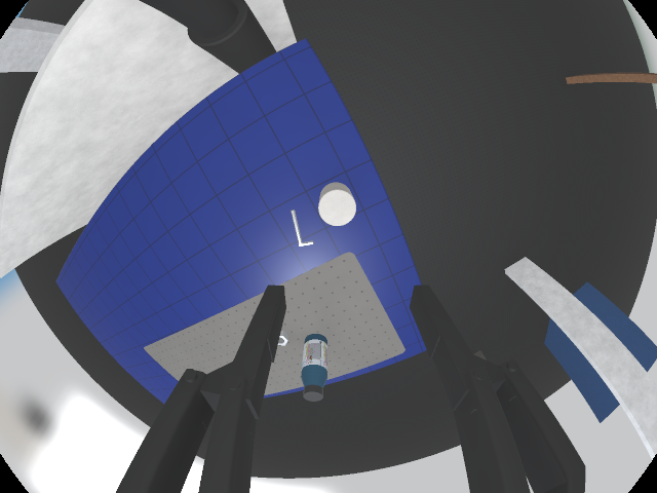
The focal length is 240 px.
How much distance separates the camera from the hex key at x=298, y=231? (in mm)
roughly 330 mm

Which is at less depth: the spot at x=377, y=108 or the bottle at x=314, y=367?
the bottle at x=314, y=367

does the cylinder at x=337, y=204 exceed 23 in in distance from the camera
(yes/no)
no

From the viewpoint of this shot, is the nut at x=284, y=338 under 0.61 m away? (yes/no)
yes

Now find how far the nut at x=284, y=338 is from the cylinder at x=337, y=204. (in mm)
roughly 263 mm

